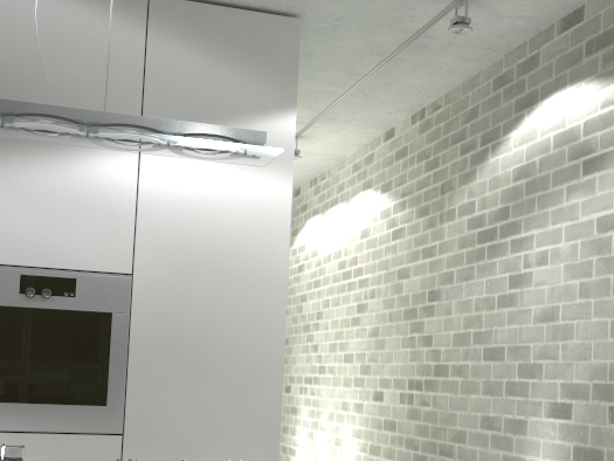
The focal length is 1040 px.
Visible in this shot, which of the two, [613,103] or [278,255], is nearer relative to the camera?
[613,103]

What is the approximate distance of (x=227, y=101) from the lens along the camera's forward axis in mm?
4831

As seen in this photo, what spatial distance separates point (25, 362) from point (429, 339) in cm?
244

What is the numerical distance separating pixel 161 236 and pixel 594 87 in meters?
1.99

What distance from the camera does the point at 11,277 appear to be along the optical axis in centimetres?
448

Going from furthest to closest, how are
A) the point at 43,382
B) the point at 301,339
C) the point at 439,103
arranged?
1. the point at 301,339
2. the point at 439,103
3. the point at 43,382

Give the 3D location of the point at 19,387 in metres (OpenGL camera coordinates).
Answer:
(-1.21, -0.67, -4.43)

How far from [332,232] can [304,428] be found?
1.65 meters

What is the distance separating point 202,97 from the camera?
189 inches

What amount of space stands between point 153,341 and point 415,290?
6.99 feet

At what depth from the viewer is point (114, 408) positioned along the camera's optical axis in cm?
452

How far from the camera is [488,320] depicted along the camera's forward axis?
523 cm

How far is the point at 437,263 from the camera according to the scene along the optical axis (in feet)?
19.5

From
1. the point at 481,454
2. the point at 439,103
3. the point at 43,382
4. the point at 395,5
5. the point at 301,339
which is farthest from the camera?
the point at 301,339

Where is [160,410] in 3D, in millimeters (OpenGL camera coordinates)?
(-643, -791, -4576)

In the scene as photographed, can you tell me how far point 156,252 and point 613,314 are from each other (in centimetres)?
199

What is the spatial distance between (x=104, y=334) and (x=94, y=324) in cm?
6

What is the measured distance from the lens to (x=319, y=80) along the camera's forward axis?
6013 millimetres

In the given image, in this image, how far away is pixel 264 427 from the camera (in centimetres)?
468

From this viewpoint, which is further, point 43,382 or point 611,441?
point 43,382

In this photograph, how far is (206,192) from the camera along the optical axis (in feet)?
15.6

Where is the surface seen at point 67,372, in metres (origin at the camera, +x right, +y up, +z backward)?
(-1.02, -0.61, -4.49)

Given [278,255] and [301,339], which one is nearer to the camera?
[278,255]
